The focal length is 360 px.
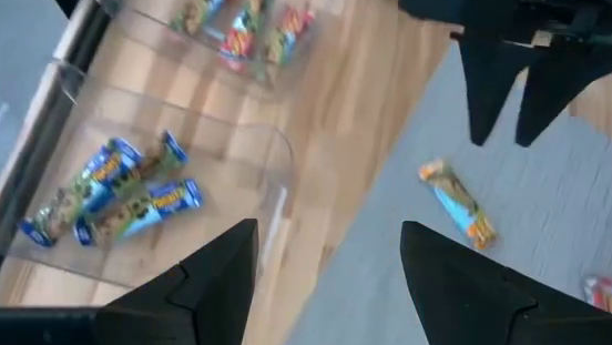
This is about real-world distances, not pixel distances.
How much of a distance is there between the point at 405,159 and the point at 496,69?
0.778 ft

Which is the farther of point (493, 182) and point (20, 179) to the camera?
point (493, 182)

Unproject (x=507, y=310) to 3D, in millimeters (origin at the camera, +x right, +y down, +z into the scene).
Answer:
(35, 24, 61)

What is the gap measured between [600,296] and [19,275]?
0.67m

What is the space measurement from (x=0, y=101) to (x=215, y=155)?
0.24m

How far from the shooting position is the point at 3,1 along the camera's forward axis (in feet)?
4.36

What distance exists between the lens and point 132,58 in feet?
1.43

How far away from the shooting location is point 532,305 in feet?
0.20

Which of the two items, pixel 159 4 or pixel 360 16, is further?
pixel 360 16

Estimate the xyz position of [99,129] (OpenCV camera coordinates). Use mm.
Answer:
(-237, -49, 407)

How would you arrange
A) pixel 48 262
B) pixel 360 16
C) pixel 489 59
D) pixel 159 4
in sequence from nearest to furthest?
pixel 489 59
pixel 48 262
pixel 159 4
pixel 360 16

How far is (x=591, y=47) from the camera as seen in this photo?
0.23 m

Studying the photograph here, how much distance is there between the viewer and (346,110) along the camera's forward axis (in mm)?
468

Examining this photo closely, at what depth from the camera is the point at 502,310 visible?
6.2 centimetres

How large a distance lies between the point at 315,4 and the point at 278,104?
16.3 cm

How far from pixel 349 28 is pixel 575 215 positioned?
1.315 feet

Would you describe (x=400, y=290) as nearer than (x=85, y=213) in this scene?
No

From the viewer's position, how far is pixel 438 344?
8.5 cm

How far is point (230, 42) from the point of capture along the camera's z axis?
464 mm

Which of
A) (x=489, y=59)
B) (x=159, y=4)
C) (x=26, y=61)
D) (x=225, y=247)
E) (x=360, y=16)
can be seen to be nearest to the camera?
(x=225, y=247)

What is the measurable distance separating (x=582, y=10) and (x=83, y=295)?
47.2 cm

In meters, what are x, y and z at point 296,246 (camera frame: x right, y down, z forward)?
(-0.011, 0.085, 0.411)

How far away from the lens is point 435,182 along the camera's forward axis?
0.46m
